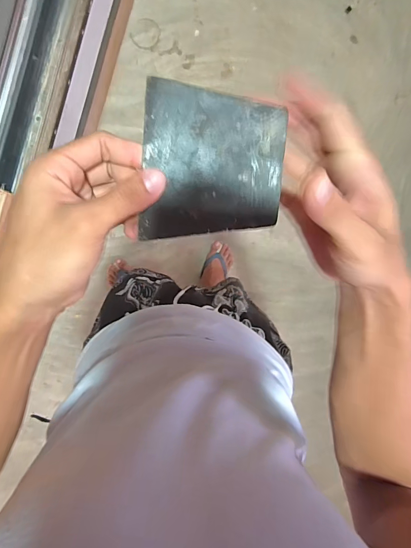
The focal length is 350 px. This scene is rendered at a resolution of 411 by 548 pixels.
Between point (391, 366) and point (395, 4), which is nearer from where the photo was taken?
point (391, 366)

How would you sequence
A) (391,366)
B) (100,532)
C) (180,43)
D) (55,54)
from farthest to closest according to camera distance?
(180,43), (55,54), (391,366), (100,532)

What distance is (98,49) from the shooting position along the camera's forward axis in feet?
3.66

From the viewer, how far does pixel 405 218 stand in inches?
61.59

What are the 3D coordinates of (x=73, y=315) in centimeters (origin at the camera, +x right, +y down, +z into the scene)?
(-53.8, 16.6, 141.7)

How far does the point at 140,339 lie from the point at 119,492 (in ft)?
0.77

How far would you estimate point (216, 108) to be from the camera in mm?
227

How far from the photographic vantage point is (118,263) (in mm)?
1390

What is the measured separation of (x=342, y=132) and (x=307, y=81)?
1.42m

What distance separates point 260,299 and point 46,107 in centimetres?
105.5

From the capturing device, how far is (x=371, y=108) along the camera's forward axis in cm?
143.7

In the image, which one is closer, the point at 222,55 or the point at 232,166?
the point at 232,166

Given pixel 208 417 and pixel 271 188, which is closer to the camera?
pixel 271 188

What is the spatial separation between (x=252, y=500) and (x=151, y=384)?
15.1cm

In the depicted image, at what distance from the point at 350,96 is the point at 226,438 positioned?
154.9cm

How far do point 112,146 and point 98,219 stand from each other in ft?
0.19

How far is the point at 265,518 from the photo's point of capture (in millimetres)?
223

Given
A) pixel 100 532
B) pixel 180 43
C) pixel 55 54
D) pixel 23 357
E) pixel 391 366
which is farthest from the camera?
pixel 180 43

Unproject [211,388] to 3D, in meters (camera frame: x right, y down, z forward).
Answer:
(0.005, 0.113, 0.358)

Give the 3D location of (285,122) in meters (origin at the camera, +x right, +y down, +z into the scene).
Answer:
(0.052, -0.099, 0.224)

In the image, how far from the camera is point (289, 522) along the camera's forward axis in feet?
0.73

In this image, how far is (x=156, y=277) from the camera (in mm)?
815

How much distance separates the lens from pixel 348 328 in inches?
12.79
